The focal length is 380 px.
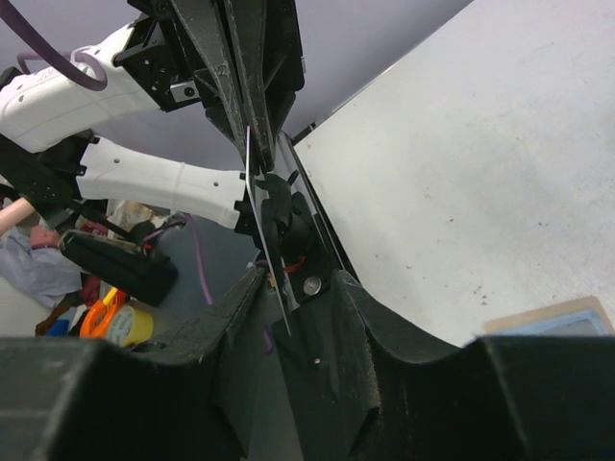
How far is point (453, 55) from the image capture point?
61.3 cm

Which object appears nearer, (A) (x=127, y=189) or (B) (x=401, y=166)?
(A) (x=127, y=189)

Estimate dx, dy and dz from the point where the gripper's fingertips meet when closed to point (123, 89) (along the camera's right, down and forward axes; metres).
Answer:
(-0.154, -0.139, 0.175)

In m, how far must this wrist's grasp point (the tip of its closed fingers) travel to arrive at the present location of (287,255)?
0.421

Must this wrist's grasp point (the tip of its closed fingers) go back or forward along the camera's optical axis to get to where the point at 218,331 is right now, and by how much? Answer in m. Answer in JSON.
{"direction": "back", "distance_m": 0.066}

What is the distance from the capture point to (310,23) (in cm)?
66.2

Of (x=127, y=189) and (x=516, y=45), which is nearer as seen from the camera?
(x=127, y=189)

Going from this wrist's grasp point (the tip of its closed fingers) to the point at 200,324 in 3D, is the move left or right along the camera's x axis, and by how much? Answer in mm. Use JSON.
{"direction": "left", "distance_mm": 22}

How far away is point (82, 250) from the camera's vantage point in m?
0.649

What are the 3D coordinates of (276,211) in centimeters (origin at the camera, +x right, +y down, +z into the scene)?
(-3.8, -2.2, 48.9)

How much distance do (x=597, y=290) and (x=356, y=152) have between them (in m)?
0.387

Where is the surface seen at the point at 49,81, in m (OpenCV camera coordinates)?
(-0.234, -0.136, 0.342)

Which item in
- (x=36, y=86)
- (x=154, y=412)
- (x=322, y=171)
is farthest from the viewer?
(x=322, y=171)

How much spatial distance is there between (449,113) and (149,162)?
42.7 cm

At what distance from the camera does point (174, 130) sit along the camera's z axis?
73.6 cm

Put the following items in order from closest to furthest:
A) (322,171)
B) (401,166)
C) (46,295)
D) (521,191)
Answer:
(521,191)
(401,166)
(322,171)
(46,295)

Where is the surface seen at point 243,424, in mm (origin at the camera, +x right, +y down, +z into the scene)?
(-16, 50, 96)

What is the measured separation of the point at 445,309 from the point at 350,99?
1.466 feet

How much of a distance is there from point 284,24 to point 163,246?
2.403 feet

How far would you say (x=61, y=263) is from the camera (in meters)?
2.371

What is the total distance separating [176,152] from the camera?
77.0cm

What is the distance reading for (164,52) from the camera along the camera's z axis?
277 millimetres

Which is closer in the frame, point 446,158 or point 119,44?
point 119,44

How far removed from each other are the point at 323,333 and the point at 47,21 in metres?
0.630

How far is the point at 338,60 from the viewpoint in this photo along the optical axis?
0.725m

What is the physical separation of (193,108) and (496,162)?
1.745ft

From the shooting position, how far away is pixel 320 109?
31.12 inches
